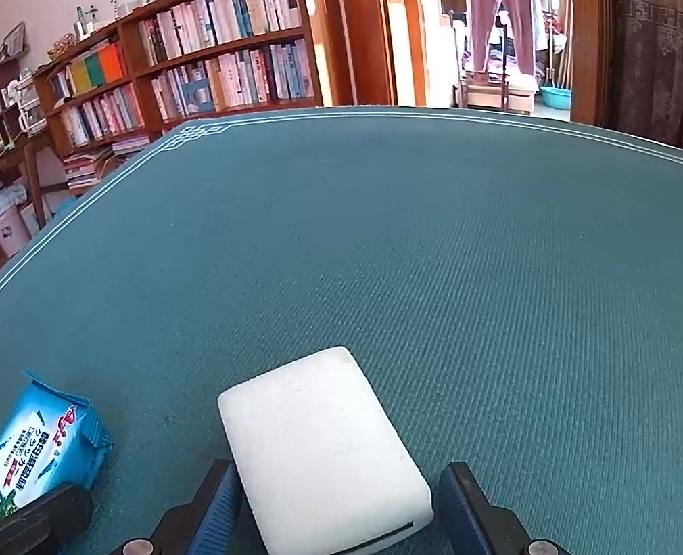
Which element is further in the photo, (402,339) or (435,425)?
(402,339)

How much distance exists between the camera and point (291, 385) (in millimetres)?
120

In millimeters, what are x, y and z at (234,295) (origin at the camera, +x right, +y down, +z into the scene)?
(-54, 8, 206)

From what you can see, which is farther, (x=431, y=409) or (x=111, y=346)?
(x=111, y=346)

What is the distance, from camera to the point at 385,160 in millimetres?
306

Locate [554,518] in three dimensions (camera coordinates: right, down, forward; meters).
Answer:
(0.066, 0.070, 0.099)

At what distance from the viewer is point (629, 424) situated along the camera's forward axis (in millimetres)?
118

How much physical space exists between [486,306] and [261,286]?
0.109m

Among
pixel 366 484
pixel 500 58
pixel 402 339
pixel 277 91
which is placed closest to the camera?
pixel 366 484

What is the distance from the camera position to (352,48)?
129.5cm

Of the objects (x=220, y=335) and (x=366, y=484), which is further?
(x=220, y=335)

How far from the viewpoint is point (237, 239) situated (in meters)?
0.249

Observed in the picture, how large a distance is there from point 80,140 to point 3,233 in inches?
47.72

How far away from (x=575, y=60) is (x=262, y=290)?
59.3 cm

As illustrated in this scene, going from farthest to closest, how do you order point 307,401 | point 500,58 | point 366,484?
point 500,58
point 307,401
point 366,484

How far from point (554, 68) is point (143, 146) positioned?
11.222 feet

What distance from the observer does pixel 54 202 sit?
2140 millimetres

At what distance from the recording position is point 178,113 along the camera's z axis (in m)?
1.515

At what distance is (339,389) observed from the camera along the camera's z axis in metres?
0.117

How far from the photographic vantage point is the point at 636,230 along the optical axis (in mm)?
209

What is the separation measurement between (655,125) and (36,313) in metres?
1.025

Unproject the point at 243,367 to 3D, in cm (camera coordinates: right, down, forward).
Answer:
(-4.1, 3.7, 16.8)

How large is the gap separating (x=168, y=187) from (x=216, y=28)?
1.259 metres
